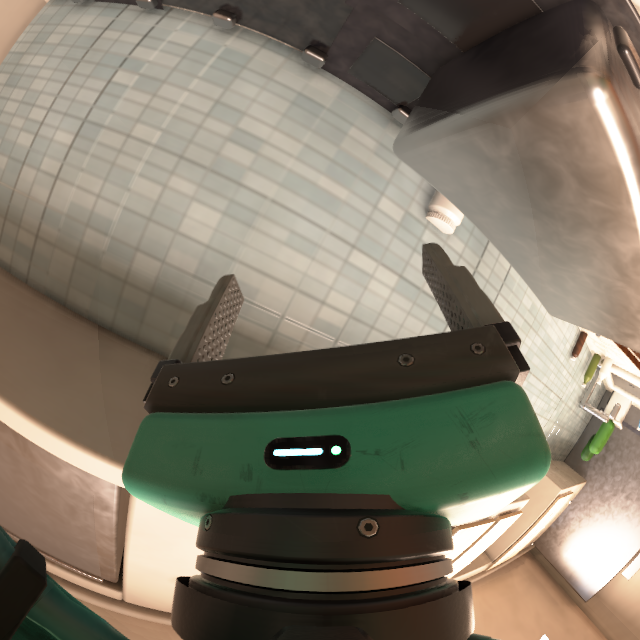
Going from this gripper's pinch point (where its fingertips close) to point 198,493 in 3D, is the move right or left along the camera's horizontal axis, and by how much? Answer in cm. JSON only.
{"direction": "left", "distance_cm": 3.2}

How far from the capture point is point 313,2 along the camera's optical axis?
0.293 metres

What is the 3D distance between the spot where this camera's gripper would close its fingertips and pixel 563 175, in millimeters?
301

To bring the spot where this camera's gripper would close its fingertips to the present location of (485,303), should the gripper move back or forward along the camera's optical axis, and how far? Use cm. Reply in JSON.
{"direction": "back", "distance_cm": 6.3}

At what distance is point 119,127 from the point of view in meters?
0.441

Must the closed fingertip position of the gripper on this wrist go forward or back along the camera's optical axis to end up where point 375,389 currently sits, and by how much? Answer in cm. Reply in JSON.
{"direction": "back", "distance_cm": 9.6}

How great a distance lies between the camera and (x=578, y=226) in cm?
25.4

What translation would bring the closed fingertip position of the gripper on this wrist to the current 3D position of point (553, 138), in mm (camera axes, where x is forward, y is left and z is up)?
(6, -225, 150)

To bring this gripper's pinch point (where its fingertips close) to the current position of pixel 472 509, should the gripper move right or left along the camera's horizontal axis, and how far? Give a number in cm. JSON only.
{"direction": "right", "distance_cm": 3.1}

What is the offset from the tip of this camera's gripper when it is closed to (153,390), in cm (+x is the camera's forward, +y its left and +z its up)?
(-8.3, 5.9, -5.1)

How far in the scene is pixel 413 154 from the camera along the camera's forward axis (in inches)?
14.67

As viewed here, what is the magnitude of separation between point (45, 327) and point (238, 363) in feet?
2.195

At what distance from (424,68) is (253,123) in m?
0.397

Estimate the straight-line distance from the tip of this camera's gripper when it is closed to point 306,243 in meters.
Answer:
0.515

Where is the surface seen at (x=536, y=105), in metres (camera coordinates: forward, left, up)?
(0.149, -0.198, 0.196)

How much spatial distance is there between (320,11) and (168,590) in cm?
140.3

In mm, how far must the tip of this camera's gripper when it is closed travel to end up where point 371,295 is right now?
590

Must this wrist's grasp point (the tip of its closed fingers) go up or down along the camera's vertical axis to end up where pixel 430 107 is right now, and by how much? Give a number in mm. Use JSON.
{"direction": "up", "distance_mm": 292}

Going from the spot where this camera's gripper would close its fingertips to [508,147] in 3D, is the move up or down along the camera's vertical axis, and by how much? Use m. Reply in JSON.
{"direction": "up", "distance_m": 0.169}

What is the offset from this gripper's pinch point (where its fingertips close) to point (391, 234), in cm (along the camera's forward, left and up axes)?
(53.8, -18.2, 19.5)
